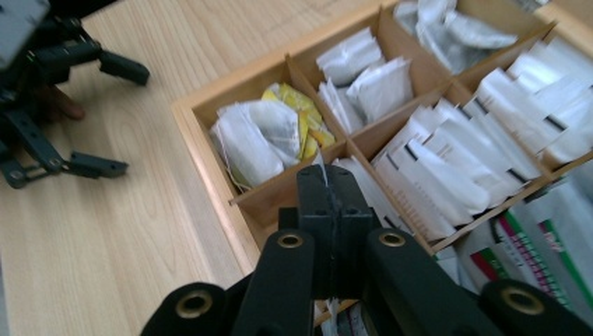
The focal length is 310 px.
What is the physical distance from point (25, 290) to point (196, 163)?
190mm

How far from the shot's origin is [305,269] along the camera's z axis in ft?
0.203

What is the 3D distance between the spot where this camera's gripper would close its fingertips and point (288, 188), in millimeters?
60

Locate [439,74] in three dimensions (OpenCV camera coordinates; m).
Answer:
(0.084, -0.054, 0.177)

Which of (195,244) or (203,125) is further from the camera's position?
(195,244)

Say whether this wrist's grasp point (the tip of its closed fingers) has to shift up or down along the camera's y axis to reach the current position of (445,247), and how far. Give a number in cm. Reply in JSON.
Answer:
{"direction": "down", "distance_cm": 2.9}

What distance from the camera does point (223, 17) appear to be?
0.321 m

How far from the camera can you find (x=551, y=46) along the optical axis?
17.6cm

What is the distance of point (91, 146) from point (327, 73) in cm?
22.7

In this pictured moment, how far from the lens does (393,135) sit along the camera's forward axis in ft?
0.599

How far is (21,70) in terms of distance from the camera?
8.91 inches

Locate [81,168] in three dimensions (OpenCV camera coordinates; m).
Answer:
(-0.164, 0.001, 0.231)

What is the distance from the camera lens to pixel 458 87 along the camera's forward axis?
0.549 feet

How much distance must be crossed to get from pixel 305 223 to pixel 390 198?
0.082 metres

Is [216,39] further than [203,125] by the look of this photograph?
Yes

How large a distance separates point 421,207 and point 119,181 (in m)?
0.240

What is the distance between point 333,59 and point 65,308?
0.263 metres

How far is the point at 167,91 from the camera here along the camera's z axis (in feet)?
0.956

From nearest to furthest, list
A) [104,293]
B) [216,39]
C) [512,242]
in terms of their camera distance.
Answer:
1. [512,242]
2. [104,293]
3. [216,39]

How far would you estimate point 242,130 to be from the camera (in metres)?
0.176

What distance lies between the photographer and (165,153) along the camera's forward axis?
264mm

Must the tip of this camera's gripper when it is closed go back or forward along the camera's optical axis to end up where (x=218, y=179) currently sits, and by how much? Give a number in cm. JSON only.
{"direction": "forward", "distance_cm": 5.2}

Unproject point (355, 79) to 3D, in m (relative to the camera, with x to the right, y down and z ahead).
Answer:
(0.040, -0.059, 0.204)

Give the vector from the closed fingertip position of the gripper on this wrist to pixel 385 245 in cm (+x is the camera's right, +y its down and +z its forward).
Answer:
(1.2, 1.1, -4.3)

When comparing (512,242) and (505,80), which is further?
(505,80)

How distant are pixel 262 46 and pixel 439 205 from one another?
0.227 meters

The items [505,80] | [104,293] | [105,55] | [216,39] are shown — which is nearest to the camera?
[505,80]
